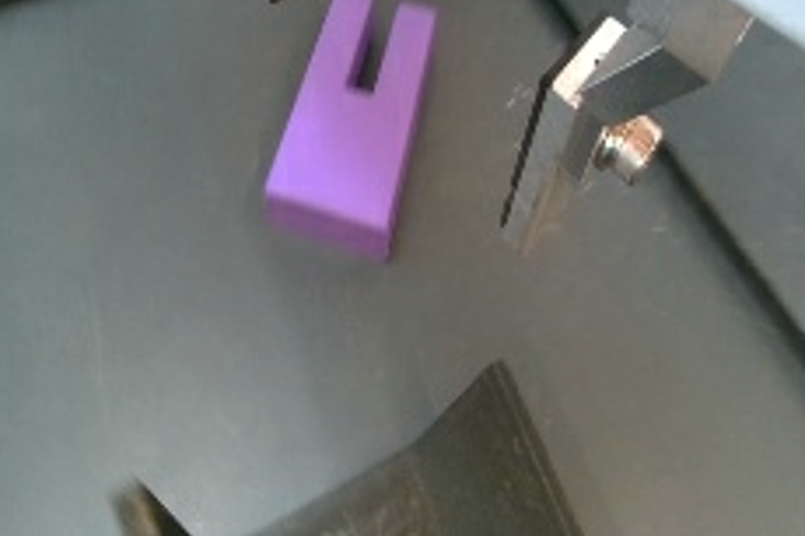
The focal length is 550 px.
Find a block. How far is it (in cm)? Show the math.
Pixel: (337, 173)
Opposite edges: (297, 109), (410, 133)
Apparent size = sqrt((410 - 297)**2 + (133 - 109)**2) = 116 px
Actual size ~ 5.0 cm
Distance from the camera = focal length * actual size / apparent size = 550 * 5.0 / 116 = 23.7 cm
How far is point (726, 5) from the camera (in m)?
0.084
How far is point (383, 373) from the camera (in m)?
0.207
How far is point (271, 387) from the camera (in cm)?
20.5
